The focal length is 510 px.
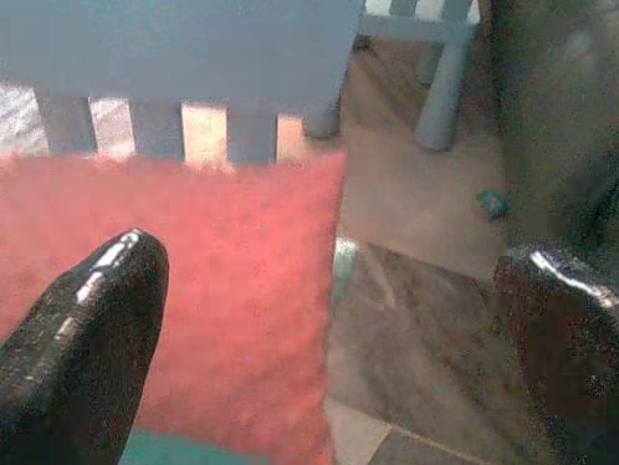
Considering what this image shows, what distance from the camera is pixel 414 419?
0.771 meters

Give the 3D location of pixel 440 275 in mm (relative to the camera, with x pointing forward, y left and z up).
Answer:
(930, -242, -81)

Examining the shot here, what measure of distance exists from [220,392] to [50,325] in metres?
0.251

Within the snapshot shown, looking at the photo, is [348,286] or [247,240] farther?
[348,286]

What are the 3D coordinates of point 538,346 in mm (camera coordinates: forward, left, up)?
(88, -40, -20)

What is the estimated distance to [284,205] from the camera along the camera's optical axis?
37.7cm

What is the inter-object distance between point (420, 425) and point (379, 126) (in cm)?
68.6

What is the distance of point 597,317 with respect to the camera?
7.2 centimetres

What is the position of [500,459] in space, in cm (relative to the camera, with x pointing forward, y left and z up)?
(74.4, -28.2, -33.6)

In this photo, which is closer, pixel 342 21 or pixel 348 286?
pixel 342 21

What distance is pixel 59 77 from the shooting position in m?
0.447

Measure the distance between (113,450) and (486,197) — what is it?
1.026 metres

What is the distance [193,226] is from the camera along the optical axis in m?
0.352

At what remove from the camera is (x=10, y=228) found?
34.2 cm

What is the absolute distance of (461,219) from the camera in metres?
1.012

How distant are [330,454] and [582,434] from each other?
0.260 meters

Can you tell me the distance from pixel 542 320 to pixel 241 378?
240 millimetres

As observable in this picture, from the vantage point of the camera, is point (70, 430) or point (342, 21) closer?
point (70, 430)

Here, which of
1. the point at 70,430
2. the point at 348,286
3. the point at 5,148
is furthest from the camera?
the point at 5,148

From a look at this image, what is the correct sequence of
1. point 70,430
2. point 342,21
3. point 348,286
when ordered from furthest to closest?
point 348,286
point 342,21
point 70,430

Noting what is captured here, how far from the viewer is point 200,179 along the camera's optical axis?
1.303 ft

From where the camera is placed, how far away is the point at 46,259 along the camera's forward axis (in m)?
0.324

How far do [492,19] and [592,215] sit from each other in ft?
2.052
